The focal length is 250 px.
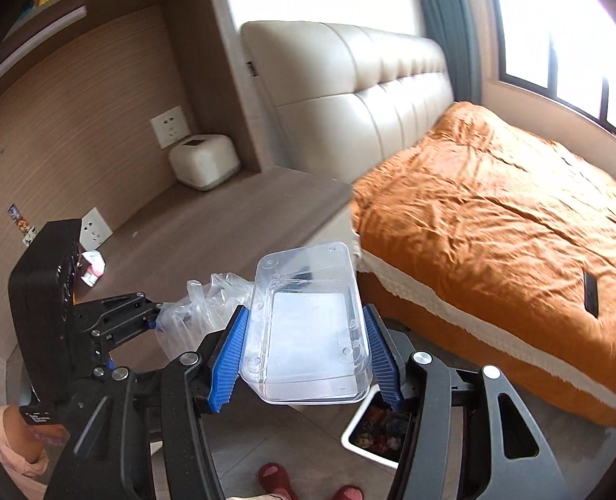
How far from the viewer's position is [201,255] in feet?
1.093

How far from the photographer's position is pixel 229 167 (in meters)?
0.480

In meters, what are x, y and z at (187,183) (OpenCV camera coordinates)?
(-0.275, -0.153, 0.500)

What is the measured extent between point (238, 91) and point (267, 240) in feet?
0.925

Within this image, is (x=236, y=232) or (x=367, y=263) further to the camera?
(x=367, y=263)

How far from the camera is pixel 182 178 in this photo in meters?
0.507

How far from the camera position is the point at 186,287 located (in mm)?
293

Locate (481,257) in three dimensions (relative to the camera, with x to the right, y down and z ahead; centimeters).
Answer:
(48.0, 2.0, 56.0)

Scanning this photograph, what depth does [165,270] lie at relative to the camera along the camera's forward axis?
32.6 centimetres

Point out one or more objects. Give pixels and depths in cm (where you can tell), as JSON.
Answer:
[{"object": "bag", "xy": [210, 309]}, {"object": "white trash bin", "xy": [377, 433], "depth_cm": 65.1}, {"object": "orange bed", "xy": [507, 228], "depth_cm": 60.0}, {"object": "clear plastic tray", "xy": [306, 325]}]

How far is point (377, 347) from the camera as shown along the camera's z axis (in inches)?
3.68

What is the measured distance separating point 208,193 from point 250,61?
1.293ft

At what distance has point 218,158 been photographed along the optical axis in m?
0.450

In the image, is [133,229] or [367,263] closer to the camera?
[133,229]

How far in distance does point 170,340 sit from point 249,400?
923mm

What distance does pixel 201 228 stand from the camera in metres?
0.384

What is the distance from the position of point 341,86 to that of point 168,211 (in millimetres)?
584

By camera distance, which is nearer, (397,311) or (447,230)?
(447,230)
